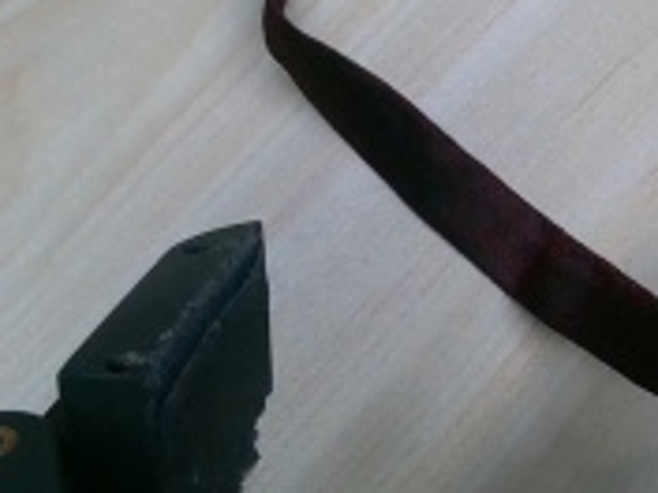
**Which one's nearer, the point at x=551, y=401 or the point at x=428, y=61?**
That would be the point at x=551, y=401.

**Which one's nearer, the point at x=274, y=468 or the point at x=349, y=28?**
That would be the point at x=274, y=468.

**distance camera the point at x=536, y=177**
The point at x=536, y=177 sits about 14.5 cm away.

